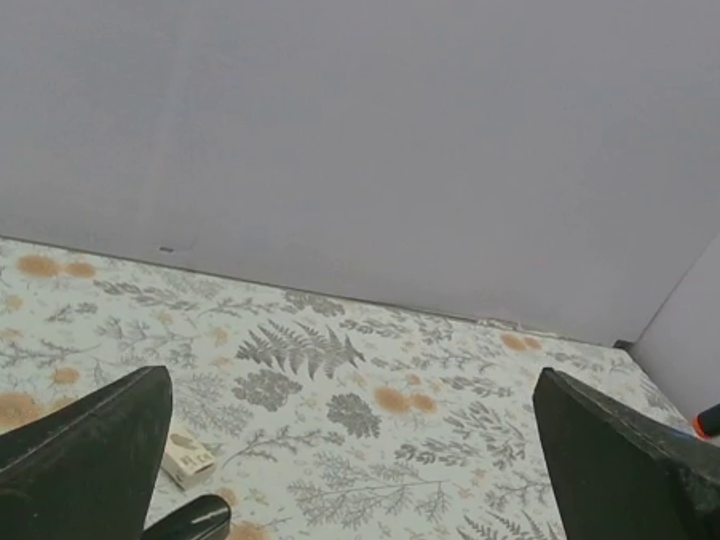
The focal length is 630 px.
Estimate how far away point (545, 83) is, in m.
0.741
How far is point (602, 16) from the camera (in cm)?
70.7
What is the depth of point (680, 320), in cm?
99.7
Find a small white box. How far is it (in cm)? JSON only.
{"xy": [189, 462], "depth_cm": 47.9}
